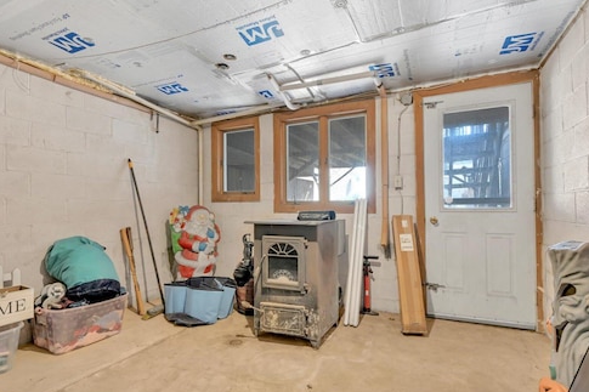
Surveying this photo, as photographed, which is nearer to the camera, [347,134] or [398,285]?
[398,285]

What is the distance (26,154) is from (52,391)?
175cm

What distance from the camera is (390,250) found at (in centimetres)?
318

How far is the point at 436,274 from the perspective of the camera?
3.05 meters

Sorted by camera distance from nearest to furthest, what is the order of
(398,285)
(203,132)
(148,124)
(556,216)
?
(556,216) < (398,285) < (148,124) < (203,132)

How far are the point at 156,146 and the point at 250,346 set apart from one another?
8.06ft

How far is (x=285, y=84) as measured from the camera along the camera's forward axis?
3.10 metres

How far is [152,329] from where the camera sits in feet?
8.90

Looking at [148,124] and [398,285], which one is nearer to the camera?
[398,285]

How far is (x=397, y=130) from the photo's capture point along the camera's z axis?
3.21 meters

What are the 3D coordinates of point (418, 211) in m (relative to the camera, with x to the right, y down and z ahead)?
(1.20, 0.16, 3.11)

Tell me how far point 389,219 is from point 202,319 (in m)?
2.05

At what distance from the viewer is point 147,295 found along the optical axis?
3.44m

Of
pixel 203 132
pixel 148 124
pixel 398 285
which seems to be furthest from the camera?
pixel 203 132

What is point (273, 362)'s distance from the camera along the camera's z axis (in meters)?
2.19

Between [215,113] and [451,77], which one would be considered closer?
[451,77]

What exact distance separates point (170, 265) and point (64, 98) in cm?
204

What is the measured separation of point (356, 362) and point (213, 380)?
979 millimetres

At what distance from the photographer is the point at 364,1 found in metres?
1.92

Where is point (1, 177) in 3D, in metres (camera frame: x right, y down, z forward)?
(-2.18, -0.14, 2.26)

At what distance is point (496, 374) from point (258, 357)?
1.57m

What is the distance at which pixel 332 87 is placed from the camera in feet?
10.5

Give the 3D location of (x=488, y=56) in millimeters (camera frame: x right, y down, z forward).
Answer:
(1575, -1135, 2633)
